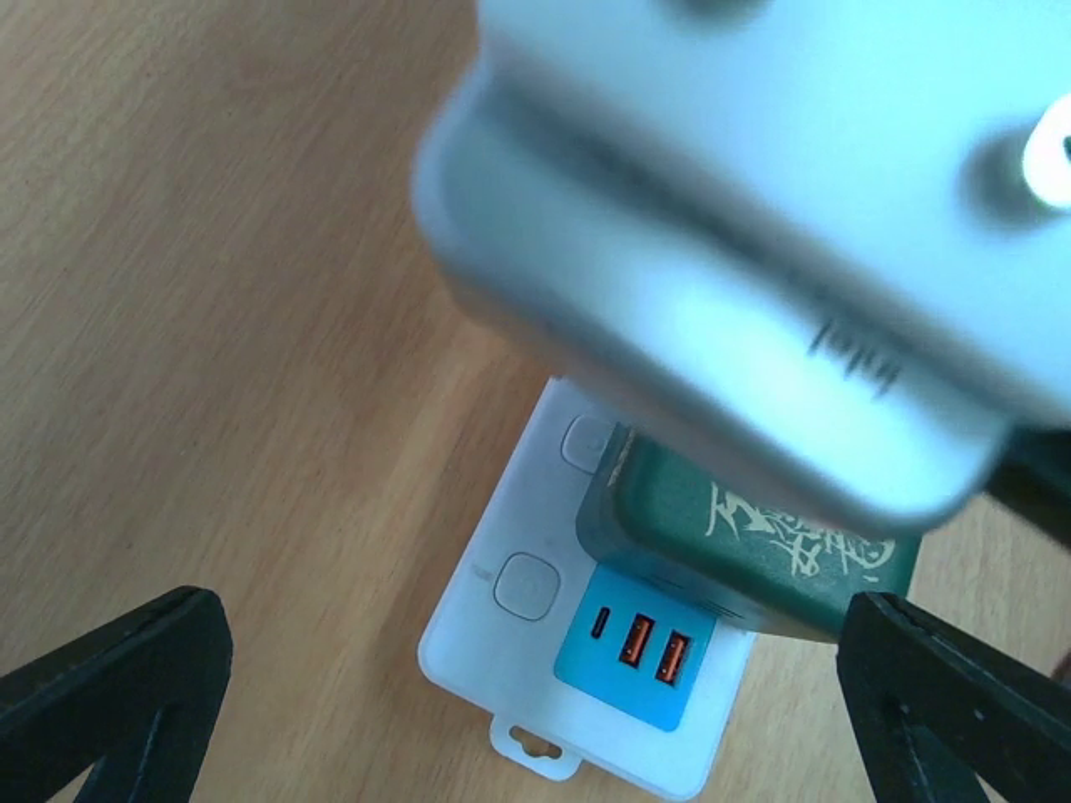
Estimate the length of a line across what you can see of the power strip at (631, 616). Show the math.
Actual span: about 7.7 cm
Endpoints: (473, 538), (743, 672)
Apparent span = sqrt((743 - 473)^2 + (672 - 538)^2) = 301 px
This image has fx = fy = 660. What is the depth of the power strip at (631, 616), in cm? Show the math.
Depth = focal length * actual span / apparent span = 660 * 7.7 / 301 = 16.9 cm
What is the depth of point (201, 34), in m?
0.254
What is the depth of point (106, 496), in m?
0.199
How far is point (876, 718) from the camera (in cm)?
8.5
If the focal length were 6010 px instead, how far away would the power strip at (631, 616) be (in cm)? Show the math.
Depth = focal length * actual span / apparent span = 6010 * 7.7 / 301 = 153.7 cm
